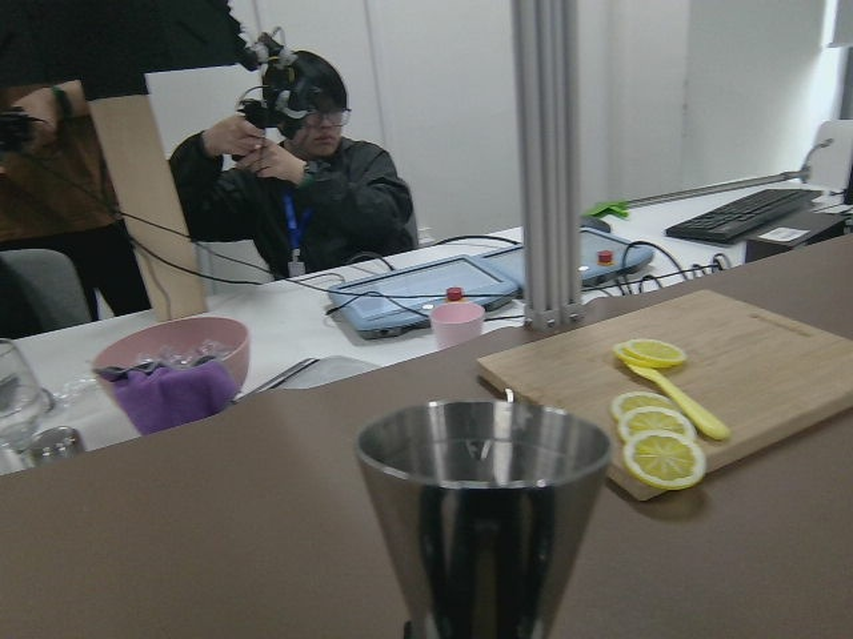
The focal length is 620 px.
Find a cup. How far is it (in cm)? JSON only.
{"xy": [484, 486], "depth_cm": 9.3}
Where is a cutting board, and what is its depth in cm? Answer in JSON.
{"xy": [771, 373], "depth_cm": 57.1}
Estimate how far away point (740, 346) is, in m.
0.62
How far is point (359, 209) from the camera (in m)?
1.42
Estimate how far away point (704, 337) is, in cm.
64.8
